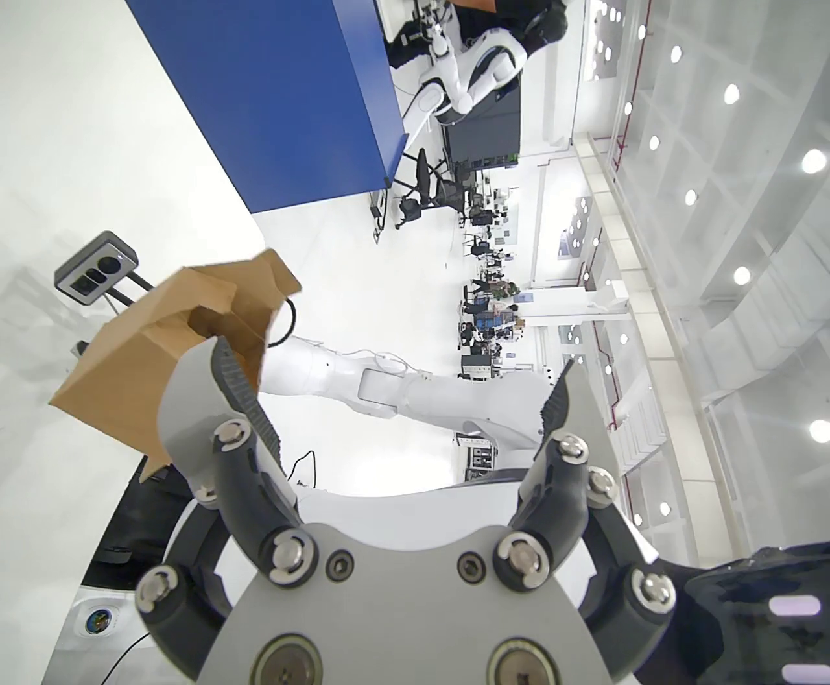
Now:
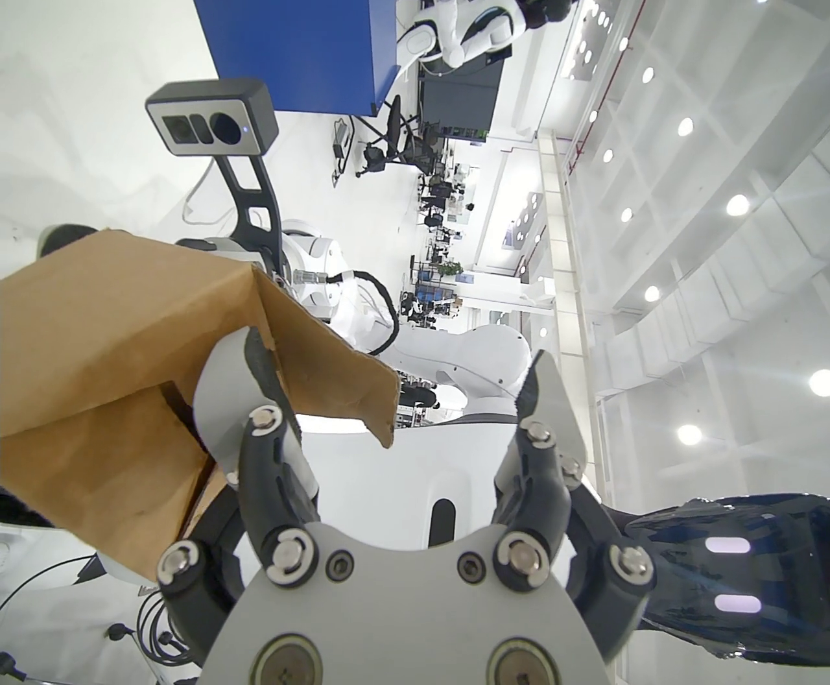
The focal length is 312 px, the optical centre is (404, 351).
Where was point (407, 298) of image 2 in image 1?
[466, 329]
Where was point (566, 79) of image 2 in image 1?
[590, 81]
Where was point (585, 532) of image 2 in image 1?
on the gripper
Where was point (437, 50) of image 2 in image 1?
[447, 102]
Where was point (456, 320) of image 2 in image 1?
[522, 342]
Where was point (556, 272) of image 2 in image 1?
[624, 273]
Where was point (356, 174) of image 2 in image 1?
[396, 226]
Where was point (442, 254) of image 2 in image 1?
[496, 278]
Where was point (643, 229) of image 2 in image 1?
[714, 208]
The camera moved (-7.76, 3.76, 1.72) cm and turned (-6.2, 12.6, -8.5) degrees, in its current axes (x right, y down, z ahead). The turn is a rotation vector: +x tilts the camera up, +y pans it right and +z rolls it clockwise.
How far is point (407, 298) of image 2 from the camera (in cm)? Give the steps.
Same point in image 1: (466, 329)
Lens distortion: small
Without the rotation = (466, 329) rotated by (6.2, -12.6, 8.5) degrees = (402, 300)
Parallax in x = 402 − 407 = -5 px, too small to triangulate
Depth by eye ≈ 700.8 cm
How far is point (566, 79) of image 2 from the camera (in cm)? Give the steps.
Same point in image 1: (590, 81)
Lens distortion: too large to triangulate
Depth by eye ≈ 625.9 cm
